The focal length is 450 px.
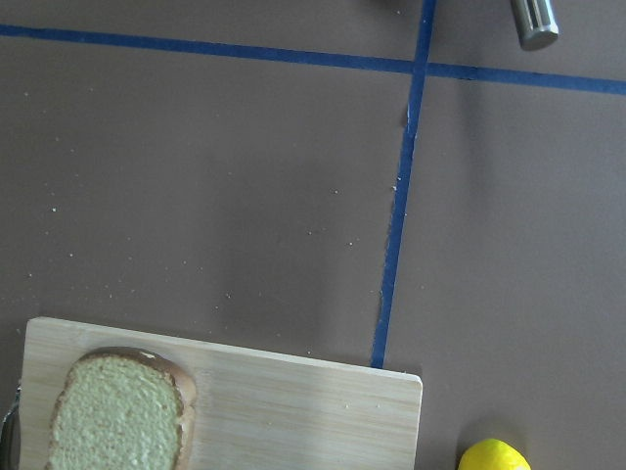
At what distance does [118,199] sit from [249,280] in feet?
0.45

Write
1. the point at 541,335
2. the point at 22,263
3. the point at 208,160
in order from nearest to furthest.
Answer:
the point at 541,335 < the point at 208,160 < the point at 22,263

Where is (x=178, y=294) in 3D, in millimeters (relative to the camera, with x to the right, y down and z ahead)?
(-117, 52, 390)

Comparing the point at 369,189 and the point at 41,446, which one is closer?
the point at 369,189

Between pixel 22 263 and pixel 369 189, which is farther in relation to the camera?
pixel 22 263

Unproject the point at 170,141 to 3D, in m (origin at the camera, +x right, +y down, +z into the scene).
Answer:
(-0.123, -0.079, 0.389)

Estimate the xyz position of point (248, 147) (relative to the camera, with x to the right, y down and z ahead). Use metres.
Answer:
(-0.055, -0.072, 0.379)

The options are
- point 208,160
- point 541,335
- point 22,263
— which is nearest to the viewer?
point 541,335

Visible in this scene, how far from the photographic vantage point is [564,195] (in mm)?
347

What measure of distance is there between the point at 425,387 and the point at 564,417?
4.20 inches

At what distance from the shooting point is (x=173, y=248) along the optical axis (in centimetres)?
39.0

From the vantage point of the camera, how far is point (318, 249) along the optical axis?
37.3cm

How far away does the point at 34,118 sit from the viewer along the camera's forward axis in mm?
406

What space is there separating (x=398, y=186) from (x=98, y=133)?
26.5 centimetres

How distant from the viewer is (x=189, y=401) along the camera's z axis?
1.196ft

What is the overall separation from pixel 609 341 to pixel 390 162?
0.709ft

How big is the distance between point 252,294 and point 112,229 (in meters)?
0.14

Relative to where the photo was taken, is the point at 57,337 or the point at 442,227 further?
the point at 57,337

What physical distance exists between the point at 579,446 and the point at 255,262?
0.29 metres

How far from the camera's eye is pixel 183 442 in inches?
14.35

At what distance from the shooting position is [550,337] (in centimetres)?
34.9

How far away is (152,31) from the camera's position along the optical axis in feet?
1.28

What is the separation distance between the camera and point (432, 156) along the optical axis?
0.36 metres
